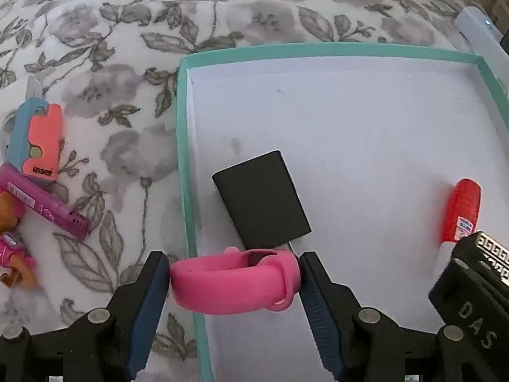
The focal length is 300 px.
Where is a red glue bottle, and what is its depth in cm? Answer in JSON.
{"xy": [460, 211], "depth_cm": 16.2}
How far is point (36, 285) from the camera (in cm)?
17.9
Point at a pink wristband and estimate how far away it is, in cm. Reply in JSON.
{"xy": [232, 284], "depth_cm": 9.8}
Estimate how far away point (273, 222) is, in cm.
15.9
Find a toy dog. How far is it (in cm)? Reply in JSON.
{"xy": [4, 242], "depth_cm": 16.9}
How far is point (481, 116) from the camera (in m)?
0.209
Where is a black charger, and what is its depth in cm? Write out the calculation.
Position in the image: (260, 206)
Edges: (229, 217), (295, 190)
Apparent span = √((295 − 229)² + (217 − 190)²) = 71 px
Actual span ≈ 3.9 cm
Distance from the camera = focal length × actual span ÷ apparent span = 300 × 3.9 ÷ 71 = 16.5 cm
